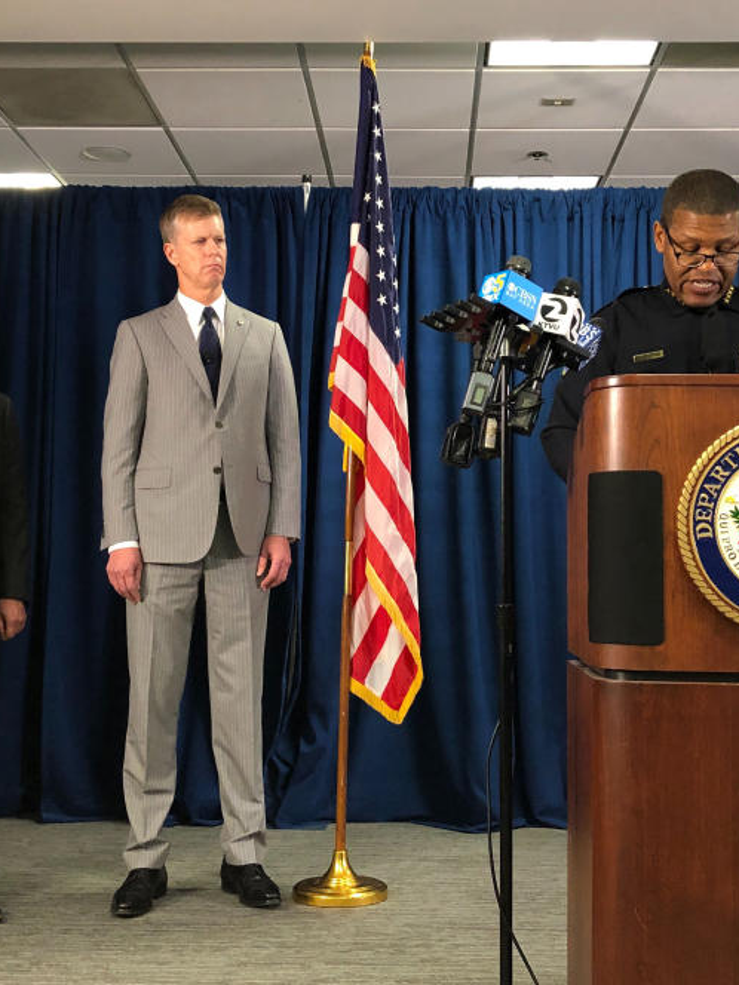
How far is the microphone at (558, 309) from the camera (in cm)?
205.7
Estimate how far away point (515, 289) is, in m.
2.05
